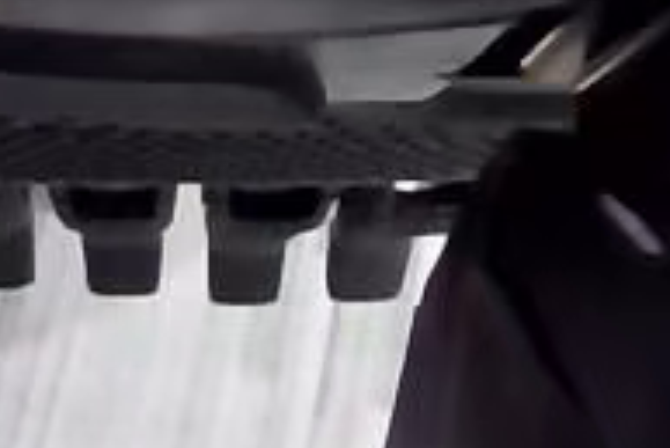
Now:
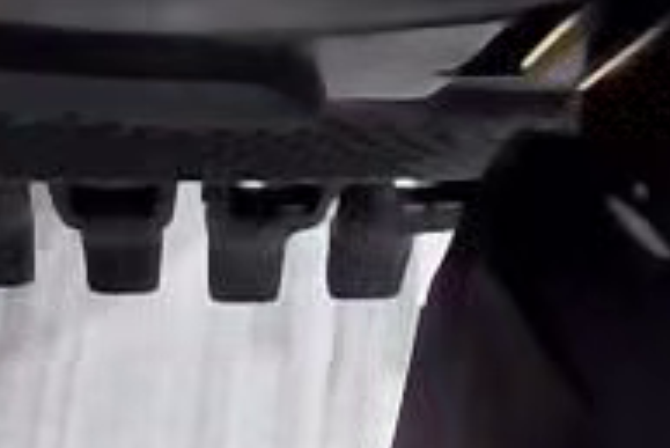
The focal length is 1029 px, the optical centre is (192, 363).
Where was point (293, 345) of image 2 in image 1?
[281, 363]
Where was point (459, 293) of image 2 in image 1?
on the gripper
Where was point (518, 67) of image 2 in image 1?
on the gripper
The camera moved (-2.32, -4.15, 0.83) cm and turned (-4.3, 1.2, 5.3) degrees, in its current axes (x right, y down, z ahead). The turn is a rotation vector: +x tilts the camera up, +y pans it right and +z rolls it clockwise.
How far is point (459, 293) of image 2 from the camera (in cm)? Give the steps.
Same point in image 1: it moves with the camera, so can't triangulate
Depth: about 6.5 cm
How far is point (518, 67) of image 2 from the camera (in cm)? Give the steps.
Same point in image 1: it moves with the camera, so can't triangulate
Depth: about 5.9 cm
